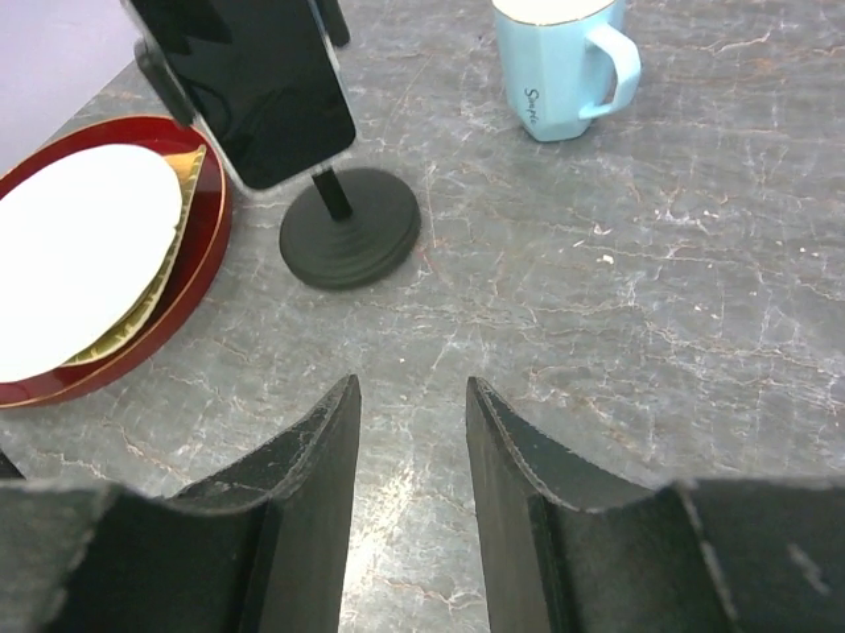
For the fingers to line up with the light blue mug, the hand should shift 9.2 cm right.
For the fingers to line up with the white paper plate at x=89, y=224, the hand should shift 27.3 cm left.
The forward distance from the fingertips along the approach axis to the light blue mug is 25.2 cm.
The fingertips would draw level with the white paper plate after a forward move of 25.8 cm.
